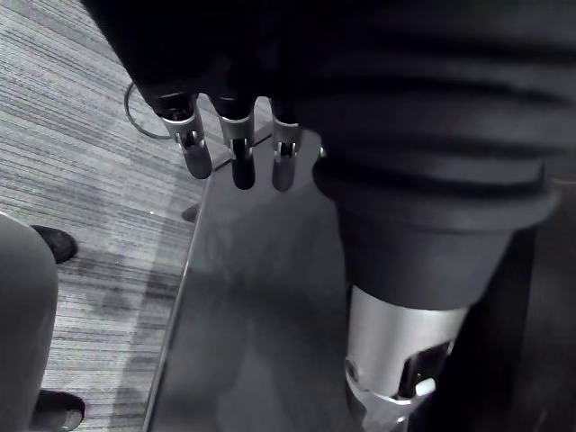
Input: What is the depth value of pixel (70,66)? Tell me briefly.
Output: The distance from the camera to pixel (70,66) is 49.8 centimetres.
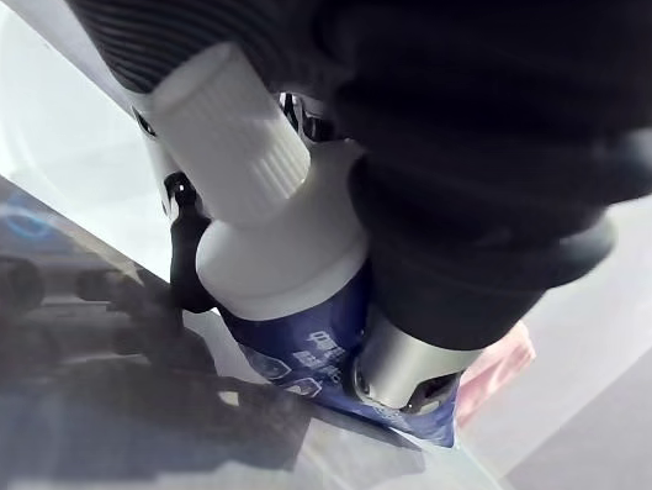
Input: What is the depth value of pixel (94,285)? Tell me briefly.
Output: The distance from the camera to pixel (94,285) is 10.1 centimetres.
